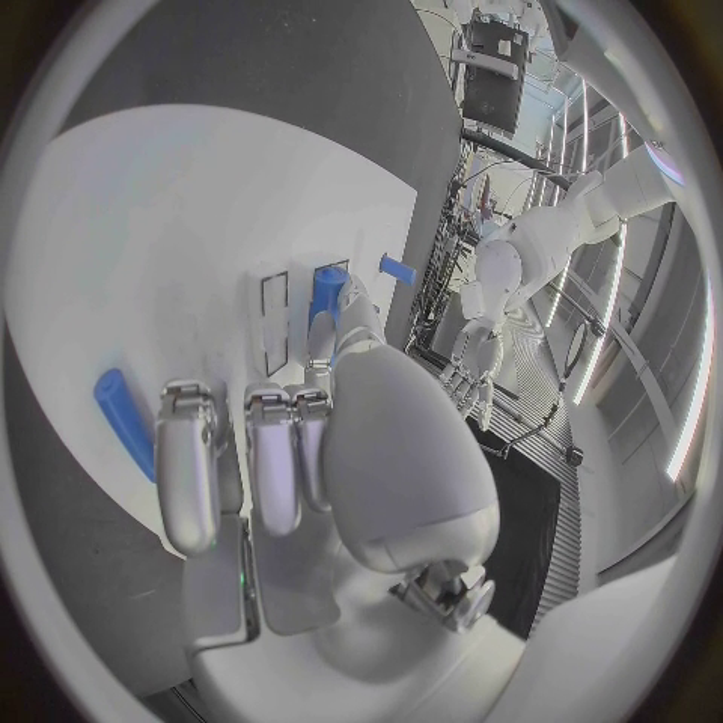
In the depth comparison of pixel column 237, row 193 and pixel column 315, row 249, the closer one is pixel column 237, row 193.
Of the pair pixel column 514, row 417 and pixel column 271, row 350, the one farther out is pixel column 514, row 417.
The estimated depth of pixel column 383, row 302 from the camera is 32.0cm.
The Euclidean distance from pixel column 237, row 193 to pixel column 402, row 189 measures 22.7cm.
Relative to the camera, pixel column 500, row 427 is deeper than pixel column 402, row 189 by 62.2cm.
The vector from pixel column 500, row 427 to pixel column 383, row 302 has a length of 93.4cm.
